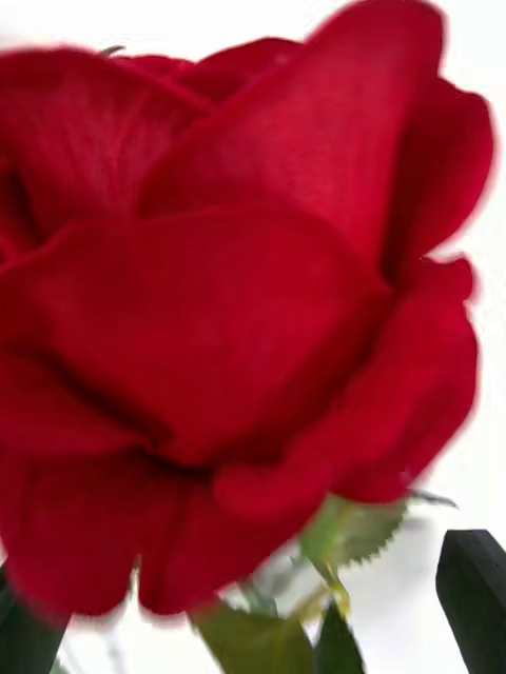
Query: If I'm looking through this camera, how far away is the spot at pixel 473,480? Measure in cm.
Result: ~10.7 centimetres.
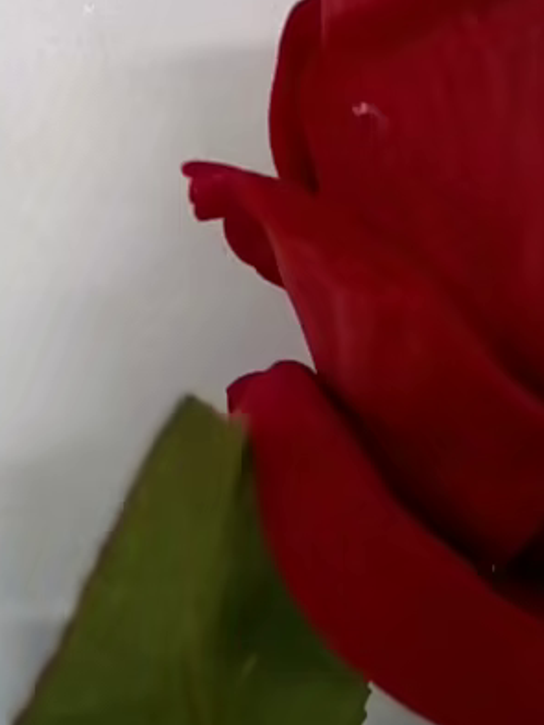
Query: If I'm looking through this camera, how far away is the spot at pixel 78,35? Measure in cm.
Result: ~10.0 centimetres.
